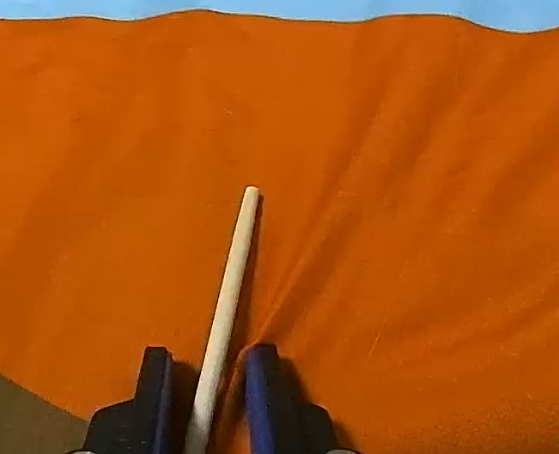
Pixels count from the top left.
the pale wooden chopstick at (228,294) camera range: 12.5 centimetres
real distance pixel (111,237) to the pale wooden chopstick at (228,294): 4.5 centimetres
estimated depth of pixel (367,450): 10.4 centimetres
